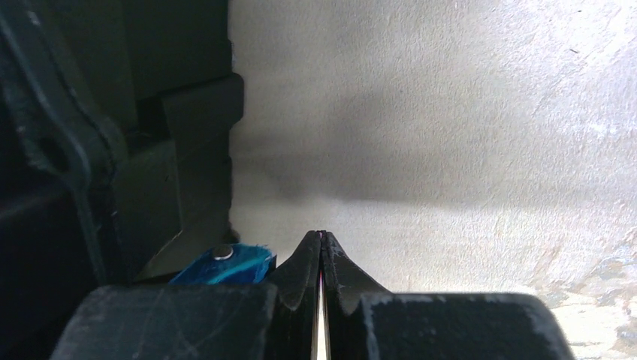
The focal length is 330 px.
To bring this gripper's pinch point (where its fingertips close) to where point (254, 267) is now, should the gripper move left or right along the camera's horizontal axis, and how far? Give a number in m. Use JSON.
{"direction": "left", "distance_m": 0.018}

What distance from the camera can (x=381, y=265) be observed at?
183mm

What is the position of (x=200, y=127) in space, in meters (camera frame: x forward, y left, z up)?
(0.126, 0.048, 0.022)

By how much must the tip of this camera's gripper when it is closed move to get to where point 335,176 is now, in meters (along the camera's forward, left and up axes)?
(0.019, -0.007, 0.030)

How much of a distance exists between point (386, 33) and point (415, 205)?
0.261 ft

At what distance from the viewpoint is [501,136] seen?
134mm

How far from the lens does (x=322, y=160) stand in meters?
0.165

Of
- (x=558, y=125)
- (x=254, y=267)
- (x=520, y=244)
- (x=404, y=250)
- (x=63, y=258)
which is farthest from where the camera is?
(x=404, y=250)

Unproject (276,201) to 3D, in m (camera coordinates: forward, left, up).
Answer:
(0.186, 0.027, -0.010)

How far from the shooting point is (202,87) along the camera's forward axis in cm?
12.1

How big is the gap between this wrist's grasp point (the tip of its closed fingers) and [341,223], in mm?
33

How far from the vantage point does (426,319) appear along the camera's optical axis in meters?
0.031

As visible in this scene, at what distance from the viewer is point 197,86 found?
119 mm

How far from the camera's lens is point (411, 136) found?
0.146 m

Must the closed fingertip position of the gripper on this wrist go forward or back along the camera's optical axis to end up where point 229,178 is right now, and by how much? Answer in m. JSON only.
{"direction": "forward", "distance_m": 0.037}

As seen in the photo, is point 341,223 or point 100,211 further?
point 341,223

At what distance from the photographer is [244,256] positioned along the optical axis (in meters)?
0.095

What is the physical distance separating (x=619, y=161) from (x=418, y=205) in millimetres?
79

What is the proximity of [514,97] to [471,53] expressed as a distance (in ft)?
0.080

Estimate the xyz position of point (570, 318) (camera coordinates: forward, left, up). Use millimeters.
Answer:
(162, -124, -67)

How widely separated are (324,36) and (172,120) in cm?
7.3

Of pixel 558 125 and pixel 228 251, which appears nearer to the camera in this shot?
pixel 228 251

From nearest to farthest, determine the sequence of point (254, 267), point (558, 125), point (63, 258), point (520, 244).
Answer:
point (63, 258), point (254, 267), point (558, 125), point (520, 244)

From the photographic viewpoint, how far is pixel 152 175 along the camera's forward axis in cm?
7.4

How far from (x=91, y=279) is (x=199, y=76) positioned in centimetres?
8.3

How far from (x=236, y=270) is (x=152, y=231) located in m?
0.025

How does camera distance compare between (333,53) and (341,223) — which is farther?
(341,223)
